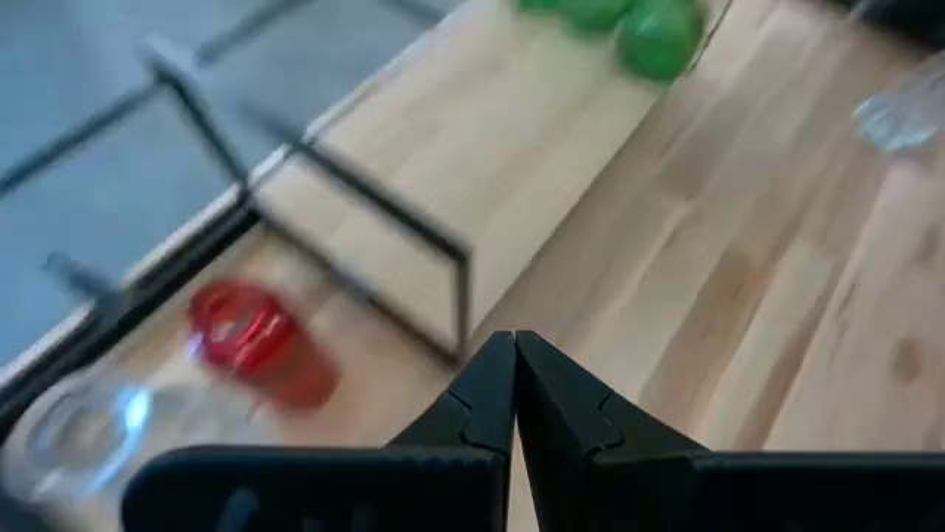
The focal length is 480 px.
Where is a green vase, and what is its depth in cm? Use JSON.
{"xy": [660, 28], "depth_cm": 39.4}
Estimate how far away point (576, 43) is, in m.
0.44
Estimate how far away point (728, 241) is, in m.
0.41
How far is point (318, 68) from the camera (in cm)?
168.5
